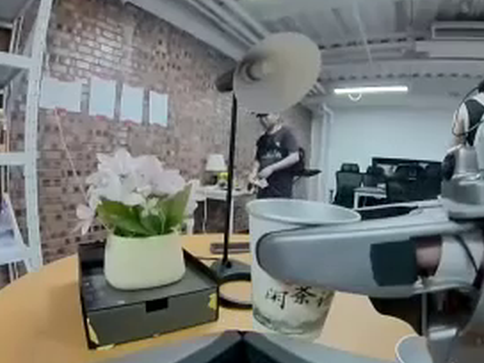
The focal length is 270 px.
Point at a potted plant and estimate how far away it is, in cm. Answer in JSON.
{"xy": [141, 200], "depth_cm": 32.4}
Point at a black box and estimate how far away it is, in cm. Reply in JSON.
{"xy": [118, 315], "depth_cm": 31.7}
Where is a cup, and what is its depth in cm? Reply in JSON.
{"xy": [292, 310], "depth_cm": 15.7}
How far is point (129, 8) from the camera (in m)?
1.847
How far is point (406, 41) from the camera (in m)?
2.735
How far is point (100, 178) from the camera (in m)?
0.339
